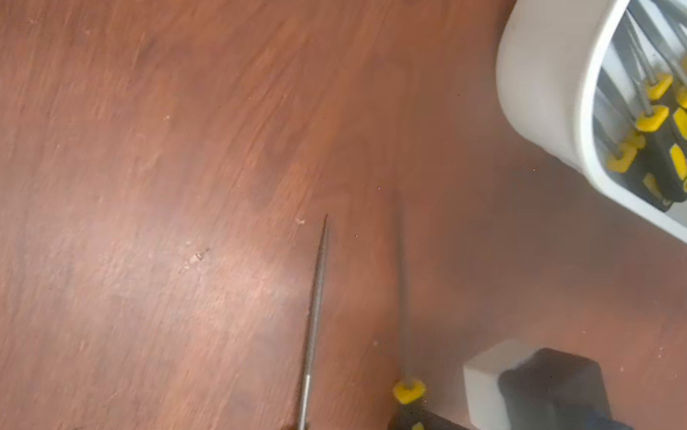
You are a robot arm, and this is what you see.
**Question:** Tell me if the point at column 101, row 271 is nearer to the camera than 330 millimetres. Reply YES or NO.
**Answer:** YES

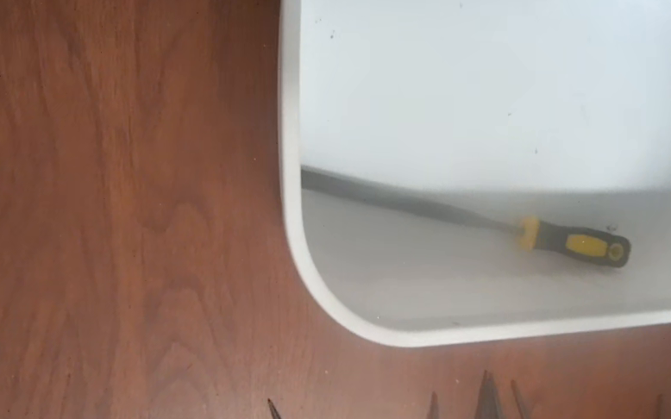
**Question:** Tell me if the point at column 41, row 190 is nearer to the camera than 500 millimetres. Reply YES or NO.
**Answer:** YES

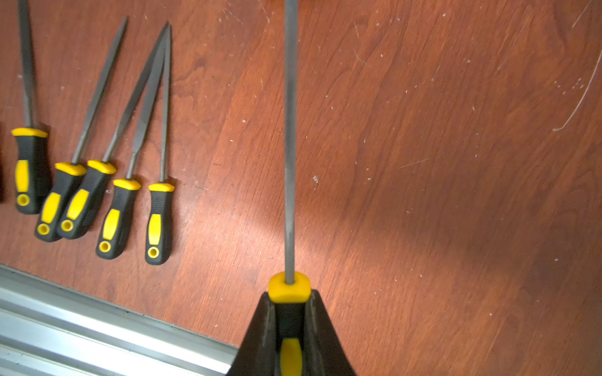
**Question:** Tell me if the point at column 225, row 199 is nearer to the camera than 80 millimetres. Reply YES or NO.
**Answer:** NO

